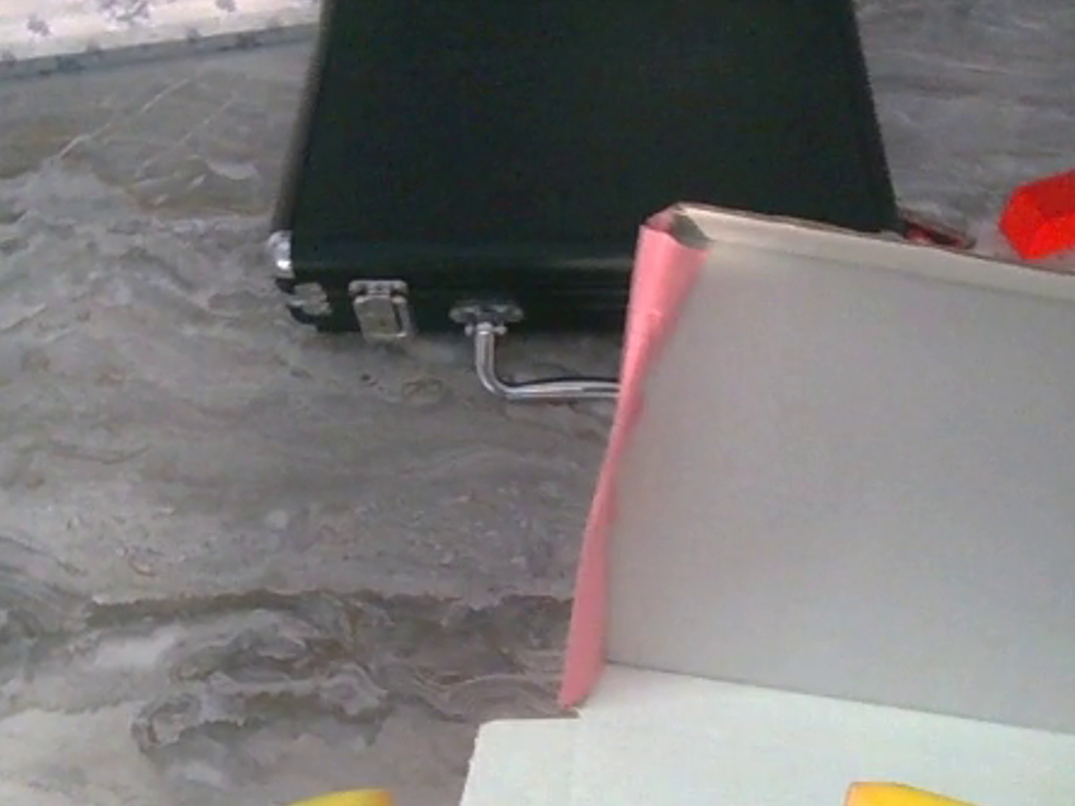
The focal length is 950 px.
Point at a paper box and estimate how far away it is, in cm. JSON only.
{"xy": [955, 507], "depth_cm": 25.6}
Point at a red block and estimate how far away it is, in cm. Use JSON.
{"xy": [1068, 206], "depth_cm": 49.6}
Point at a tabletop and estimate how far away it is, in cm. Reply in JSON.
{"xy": [107, 507], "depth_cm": 44.2}
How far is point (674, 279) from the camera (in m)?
0.229
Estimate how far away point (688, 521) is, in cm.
26.2
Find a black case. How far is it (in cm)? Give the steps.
Position in the image: (579, 144)
Opposite edges: (279, 194), (894, 194)
Size in pixels = 894 − 279 = 615 px
Physical size ≈ 29.2 cm
Distance = focal length × physical size / size in pixels = 950 × 29.2 / 615 = 45.1 cm
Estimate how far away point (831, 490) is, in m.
0.256
